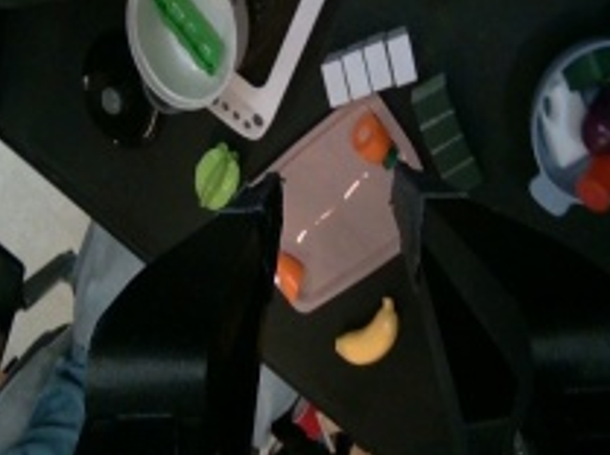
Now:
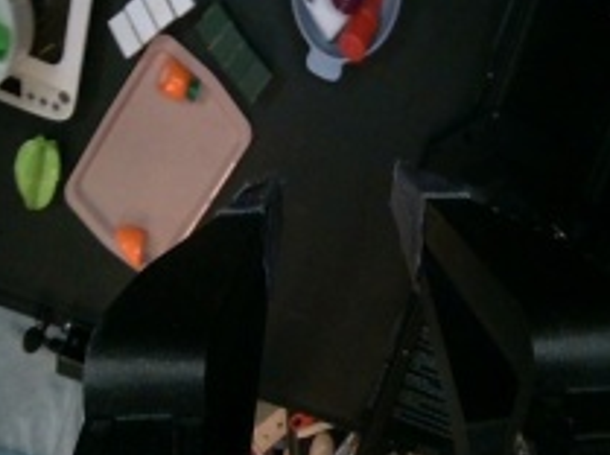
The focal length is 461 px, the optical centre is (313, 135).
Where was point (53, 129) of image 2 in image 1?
[239, 143]
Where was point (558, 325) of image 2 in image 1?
on the gripper
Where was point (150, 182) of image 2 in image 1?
[320, 224]
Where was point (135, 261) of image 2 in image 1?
[291, 294]
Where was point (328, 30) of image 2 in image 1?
[562, 156]
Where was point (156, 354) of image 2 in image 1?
on the gripper
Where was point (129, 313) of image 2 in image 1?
on the gripper
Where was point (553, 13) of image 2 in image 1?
out of view
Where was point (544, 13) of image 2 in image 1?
out of view
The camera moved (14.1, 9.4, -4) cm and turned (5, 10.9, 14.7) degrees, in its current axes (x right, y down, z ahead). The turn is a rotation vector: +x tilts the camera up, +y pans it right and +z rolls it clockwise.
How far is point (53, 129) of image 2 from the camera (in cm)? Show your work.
In image 1: (239, 143)
Lens distortion: small
Without the rotation = (239, 143) rotated by (-5, -10.9, -14.7) degrees = (155, 216)
Parallax in x = 155 − 53 = 102 px
Pixels from centre = 155 − 313 = -158 px
Depth = (focal length × move right − pixels from centre × move ahead) / parallax = (461 × 14.1 − (-158) × (-4)) / 102 = (6500.1 − 632) / 102 = 5868.1 / 102 = 57.5 cm
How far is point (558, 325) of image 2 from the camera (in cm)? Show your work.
In image 1: it moves with the camera, so can't triangulate
Depth by eye ≈ 7.3 cm
